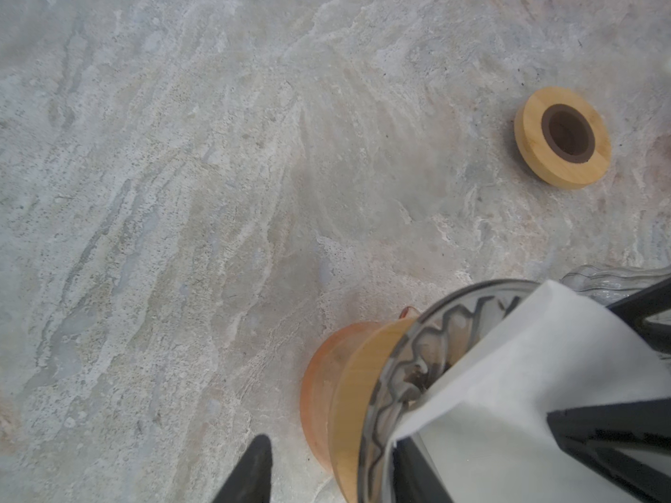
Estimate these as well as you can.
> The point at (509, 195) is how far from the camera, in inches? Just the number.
12.5
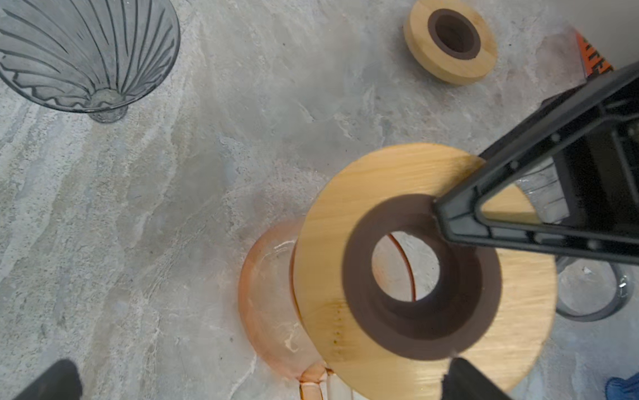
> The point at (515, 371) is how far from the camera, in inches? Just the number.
6.4
